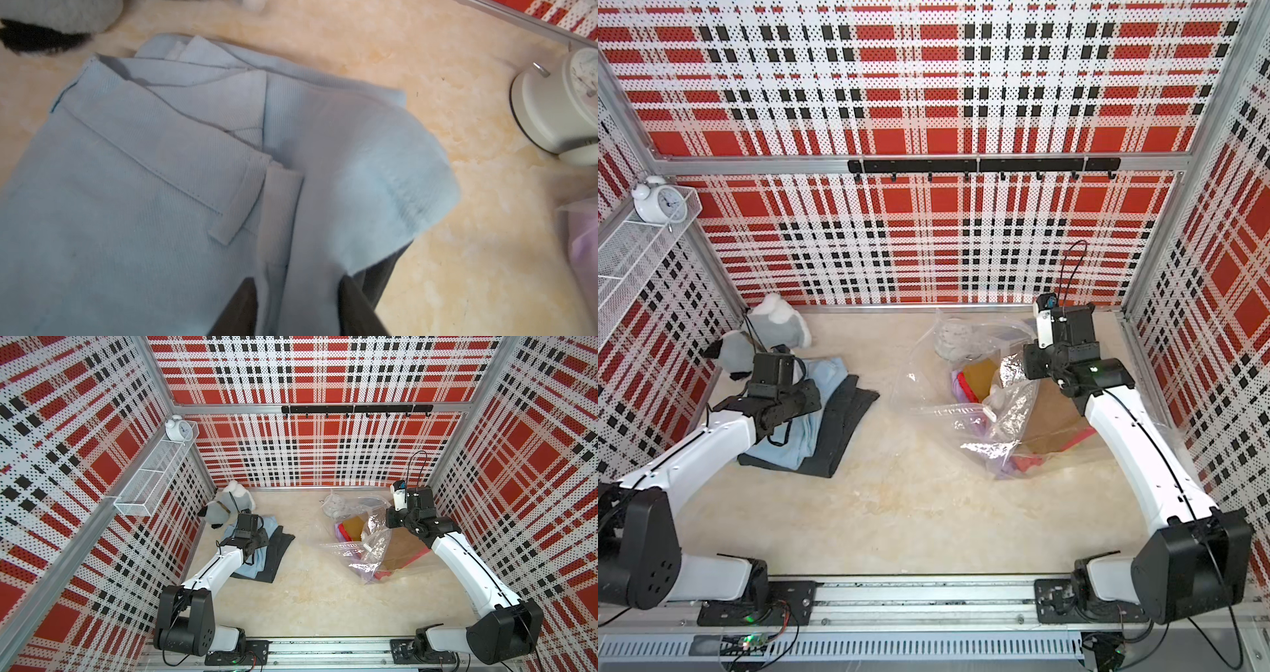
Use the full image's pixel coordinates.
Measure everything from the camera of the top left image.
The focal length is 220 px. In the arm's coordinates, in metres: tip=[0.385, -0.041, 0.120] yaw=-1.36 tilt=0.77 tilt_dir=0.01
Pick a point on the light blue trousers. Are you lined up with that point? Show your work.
Light blue trousers: at (131, 206)
Spot straight below the gripper: (272, 259)
Error right in the picture ≈ -0.102 m
Error up in the picture ≈ 0.037 m
Picture right, in the arm's axes = (cos(yaw), sin(yaw)) = (cos(-1.36), sin(-1.36)) = (0.209, -0.978)
Picture up, in the arm's axes = (-sin(yaw), cos(yaw)) = (0.978, 0.209)
Move = error right × picture right + error up × picture up = -0.102 × (0.209, -0.978) + 0.037 × (0.978, 0.209) = (0.015, 0.107) m
Goal = tip + move = (0.385, -0.041) + (0.015, 0.107) = (0.400, 0.066) m
Distance to move = √(0.015² + 0.107²) = 0.108 m
Lined up (within 0.02 m)? 0.108 ≥ 0.02, so no
